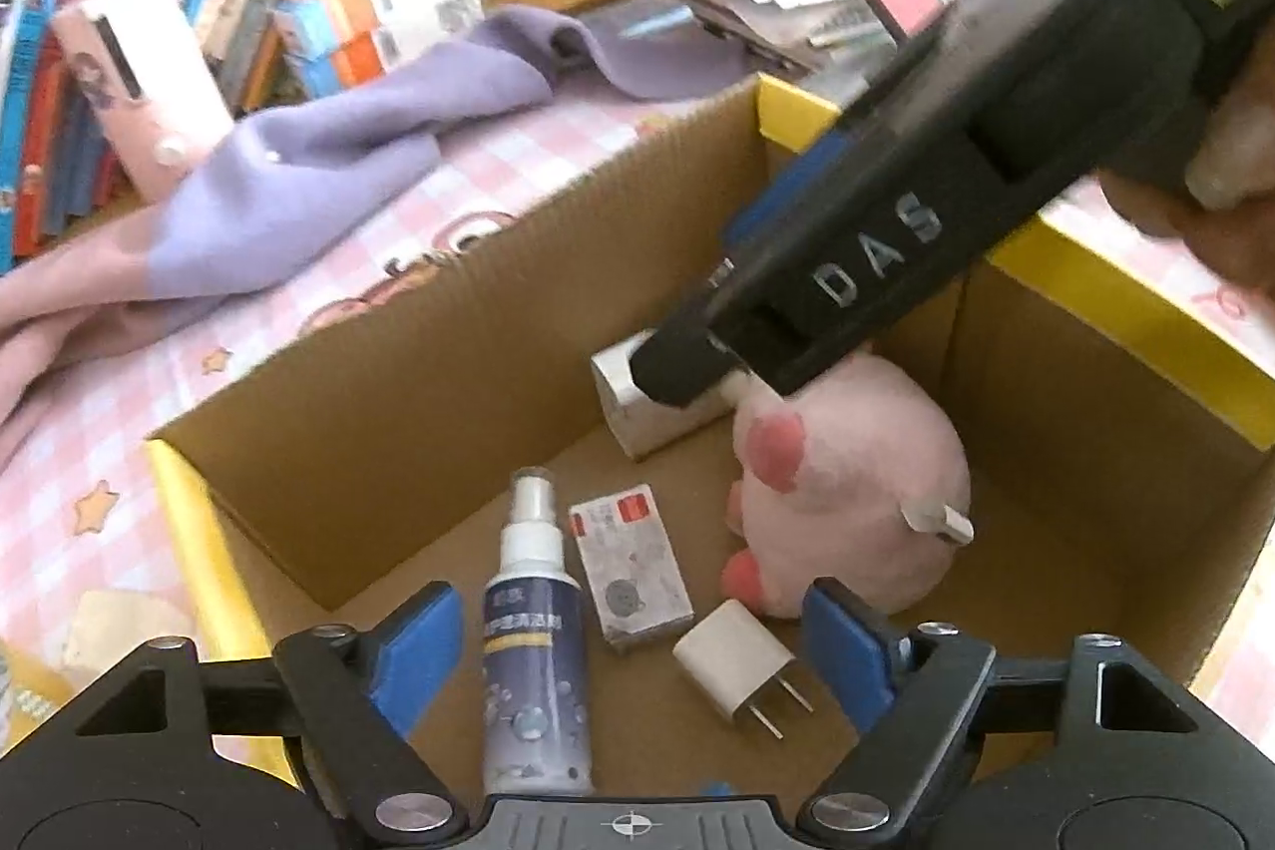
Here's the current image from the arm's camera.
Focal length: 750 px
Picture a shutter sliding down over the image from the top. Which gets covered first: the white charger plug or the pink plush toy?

the pink plush toy

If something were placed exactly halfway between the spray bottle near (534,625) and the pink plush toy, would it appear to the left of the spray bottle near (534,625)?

no

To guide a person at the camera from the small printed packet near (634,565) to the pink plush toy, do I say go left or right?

right

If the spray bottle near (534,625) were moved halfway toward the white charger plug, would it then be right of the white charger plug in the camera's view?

no

